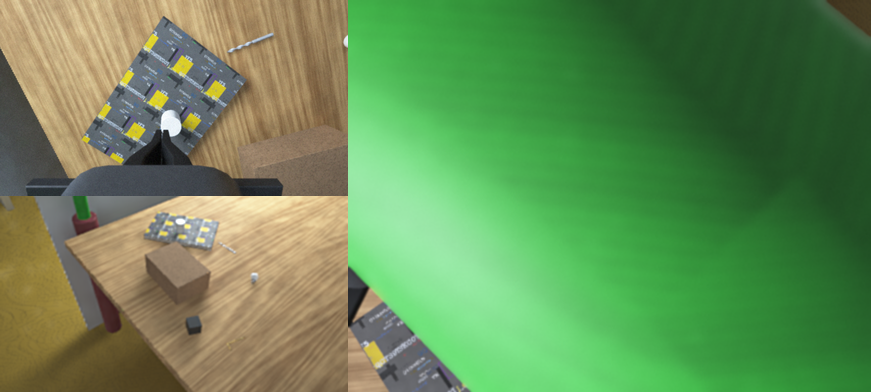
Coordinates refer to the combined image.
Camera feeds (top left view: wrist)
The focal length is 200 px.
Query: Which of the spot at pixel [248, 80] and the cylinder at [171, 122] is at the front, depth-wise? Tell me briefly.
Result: Going with the cylinder at [171, 122].
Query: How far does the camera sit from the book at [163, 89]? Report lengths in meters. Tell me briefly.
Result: About 0.309 metres.
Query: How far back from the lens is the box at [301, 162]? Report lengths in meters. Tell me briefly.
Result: Somewhere near 0.285 metres.
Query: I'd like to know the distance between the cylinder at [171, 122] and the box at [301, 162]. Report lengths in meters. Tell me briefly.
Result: Somewhere around 0.198 metres.
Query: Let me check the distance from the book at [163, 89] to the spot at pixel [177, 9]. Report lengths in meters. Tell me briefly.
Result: About 0.124 metres.
